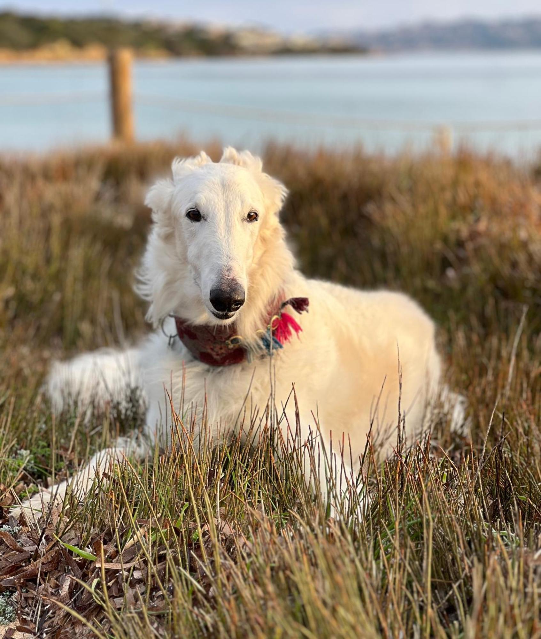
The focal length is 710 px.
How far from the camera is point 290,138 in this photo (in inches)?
398

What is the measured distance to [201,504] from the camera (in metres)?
2.63

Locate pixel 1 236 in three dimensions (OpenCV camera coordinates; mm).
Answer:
(-2429, -748, 6434)

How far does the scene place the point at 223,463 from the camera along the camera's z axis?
2986 mm

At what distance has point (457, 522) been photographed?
239 cm

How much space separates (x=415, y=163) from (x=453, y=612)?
22.5 ft

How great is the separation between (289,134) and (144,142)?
2.11m

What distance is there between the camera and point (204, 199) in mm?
2850

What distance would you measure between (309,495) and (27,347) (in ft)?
11.0

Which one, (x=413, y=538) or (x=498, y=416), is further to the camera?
(x=498, y=416)

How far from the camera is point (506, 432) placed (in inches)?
127

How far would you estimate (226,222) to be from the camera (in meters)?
2.82

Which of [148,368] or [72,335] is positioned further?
[72,335]

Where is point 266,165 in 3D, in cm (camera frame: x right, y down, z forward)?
(-5, -194, 898)

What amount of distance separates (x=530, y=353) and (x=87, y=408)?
278cm

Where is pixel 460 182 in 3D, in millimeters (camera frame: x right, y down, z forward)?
(1903, -1374, 7141)

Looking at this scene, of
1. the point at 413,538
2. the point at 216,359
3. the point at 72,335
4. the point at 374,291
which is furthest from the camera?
the point at 72,335

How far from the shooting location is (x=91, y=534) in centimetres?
261

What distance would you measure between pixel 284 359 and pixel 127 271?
13.3 feet

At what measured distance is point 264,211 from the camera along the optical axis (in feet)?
9.96

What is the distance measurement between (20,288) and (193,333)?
11.1 ft

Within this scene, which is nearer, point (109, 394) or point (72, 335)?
point (109, 394)

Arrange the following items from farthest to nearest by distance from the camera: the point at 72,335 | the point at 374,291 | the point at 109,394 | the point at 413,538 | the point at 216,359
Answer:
1. the point at 72,335
2. the point at 374,291
3. the point at 109,394
4. the point at 216,359
5. the point at 413,538
